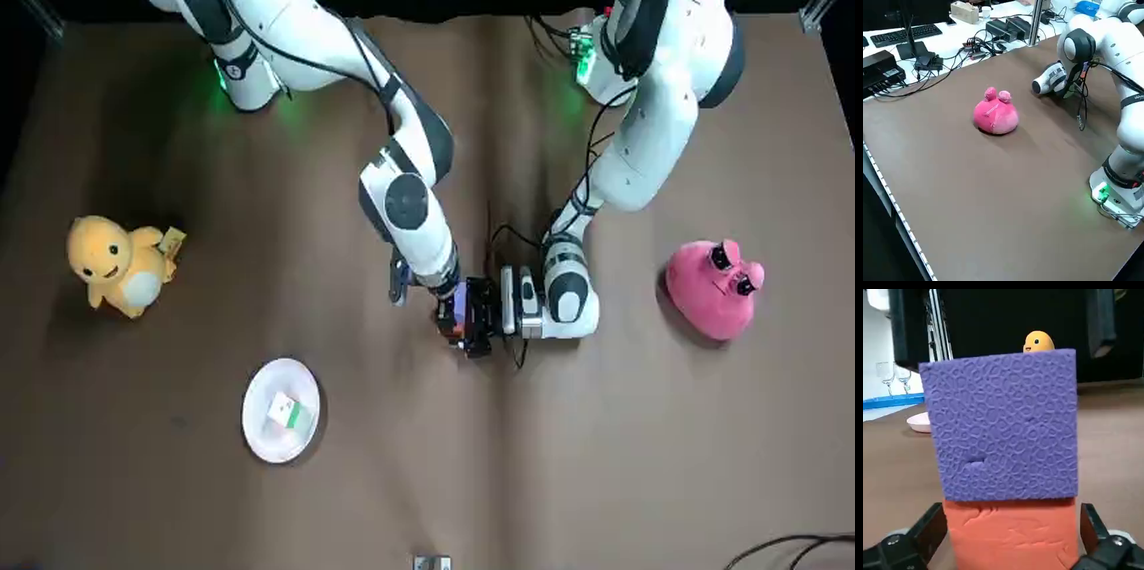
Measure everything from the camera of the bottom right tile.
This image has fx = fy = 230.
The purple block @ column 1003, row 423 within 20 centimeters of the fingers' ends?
yes
